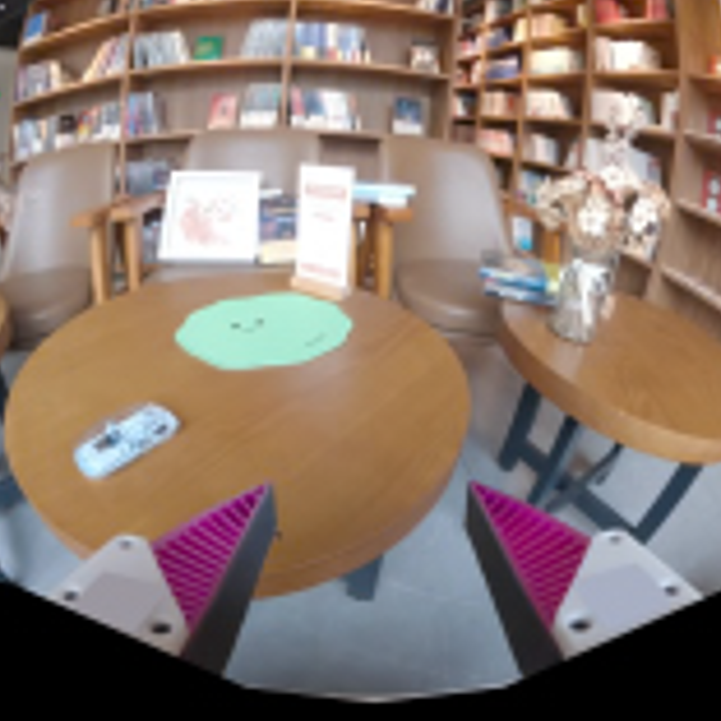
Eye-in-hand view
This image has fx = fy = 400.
pixel (53, 261) depth estimate - 102.9 cm.
lens-to-green mouse mat distance - 55.5 cm.
camera range to the round wooden table at (298, 446) - 36.9 cm.
